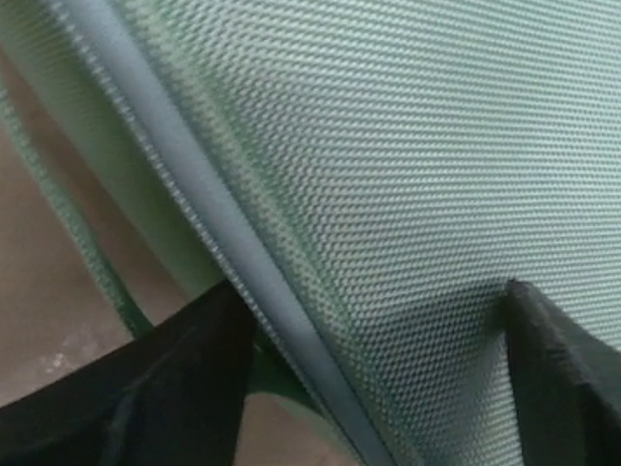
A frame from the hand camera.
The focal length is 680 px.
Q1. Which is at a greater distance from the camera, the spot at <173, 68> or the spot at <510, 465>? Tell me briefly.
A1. I'd go with the spot at <510, 465>.

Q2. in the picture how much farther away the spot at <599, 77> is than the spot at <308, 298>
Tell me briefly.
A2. The spot at <599, 77> is farther by 1.3in.

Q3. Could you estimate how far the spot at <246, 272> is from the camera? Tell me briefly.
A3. 4.4in or so.

